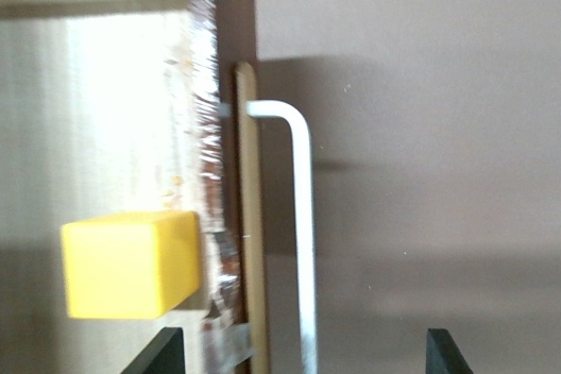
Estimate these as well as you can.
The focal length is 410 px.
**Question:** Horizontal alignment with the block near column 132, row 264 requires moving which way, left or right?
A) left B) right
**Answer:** A

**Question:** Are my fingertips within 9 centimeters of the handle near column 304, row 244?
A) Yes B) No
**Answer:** A

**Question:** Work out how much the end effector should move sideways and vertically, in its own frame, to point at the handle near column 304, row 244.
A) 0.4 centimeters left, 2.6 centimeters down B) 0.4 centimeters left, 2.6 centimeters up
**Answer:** B

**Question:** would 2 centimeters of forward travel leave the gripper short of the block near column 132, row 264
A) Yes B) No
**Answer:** A

